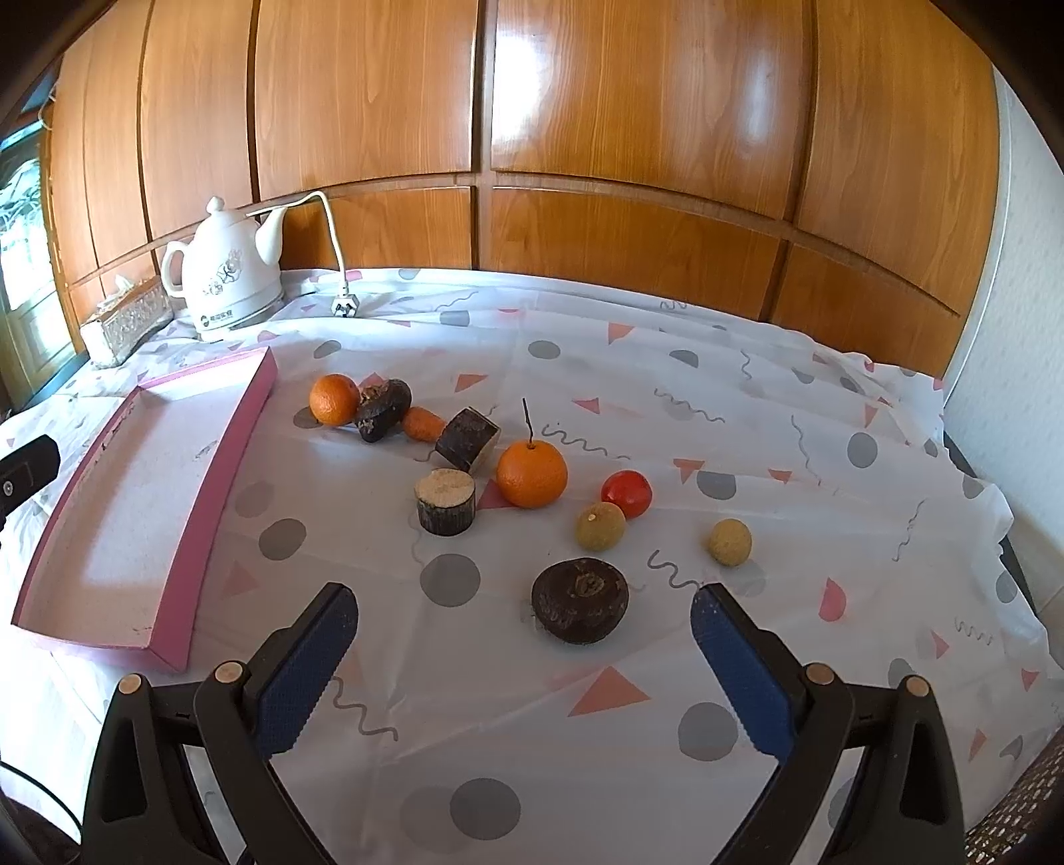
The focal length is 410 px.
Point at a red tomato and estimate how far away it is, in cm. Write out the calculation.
Location: (627, 493)
Edge pixels: (608, 478), (649, 507)
Apparent size = √((649 - 608)² + (507 - 478)²) = 50 px
True size ≈ 3.0 cm
Distance from the camera = focal length × true size / apparent size = 410 × 3.0 / 50 = 24.6 cm
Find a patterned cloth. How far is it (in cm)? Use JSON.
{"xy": [765, 426], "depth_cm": 30.6}
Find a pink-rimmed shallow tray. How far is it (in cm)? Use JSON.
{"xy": [230, 433], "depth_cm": 23.0}
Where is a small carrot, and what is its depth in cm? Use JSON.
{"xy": [423, 424], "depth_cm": 27.0}
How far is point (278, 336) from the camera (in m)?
0.371
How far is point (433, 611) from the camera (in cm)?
18.3
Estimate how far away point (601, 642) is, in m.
0.176
